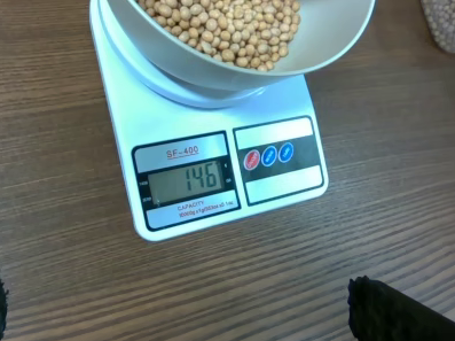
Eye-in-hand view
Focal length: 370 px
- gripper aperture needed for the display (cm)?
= 2.0
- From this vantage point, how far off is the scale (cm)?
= 25.7
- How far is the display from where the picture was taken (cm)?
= 24.6
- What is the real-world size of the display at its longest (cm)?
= 5.1
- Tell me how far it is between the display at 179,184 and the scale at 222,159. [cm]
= 3.6
